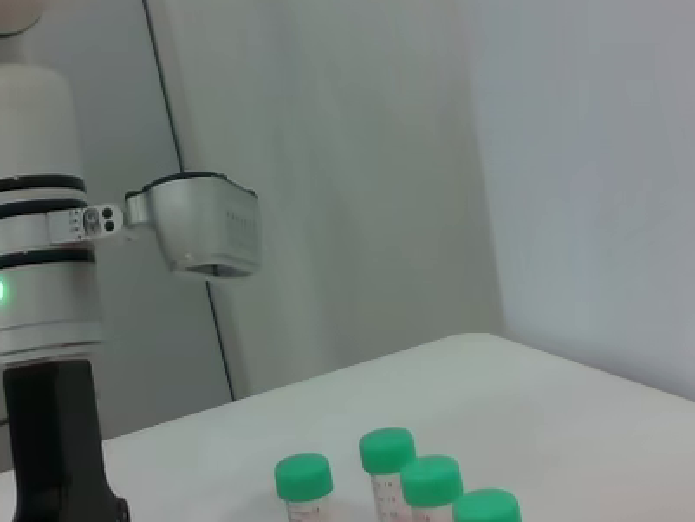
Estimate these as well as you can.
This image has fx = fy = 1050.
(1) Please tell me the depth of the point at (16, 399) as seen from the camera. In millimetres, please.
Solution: 488 millimetres
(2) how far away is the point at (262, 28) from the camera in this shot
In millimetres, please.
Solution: 1520 millimetres
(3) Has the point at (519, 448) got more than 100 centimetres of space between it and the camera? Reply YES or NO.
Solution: NO
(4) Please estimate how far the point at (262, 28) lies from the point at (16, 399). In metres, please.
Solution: 1.108 metres
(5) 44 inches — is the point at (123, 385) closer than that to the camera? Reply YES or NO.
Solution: NO
